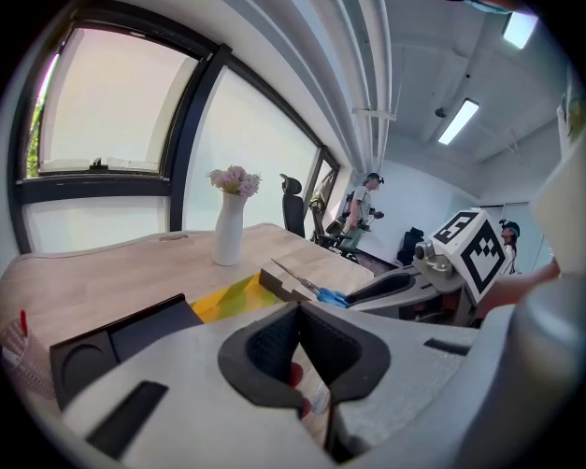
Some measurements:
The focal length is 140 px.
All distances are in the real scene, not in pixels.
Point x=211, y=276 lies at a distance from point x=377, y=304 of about 42 cm.
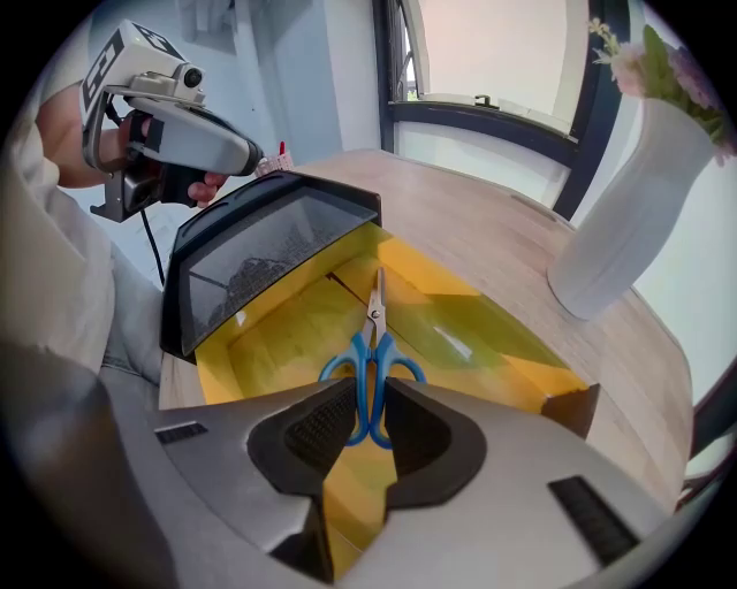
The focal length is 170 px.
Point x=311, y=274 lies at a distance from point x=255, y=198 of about 14 cm.
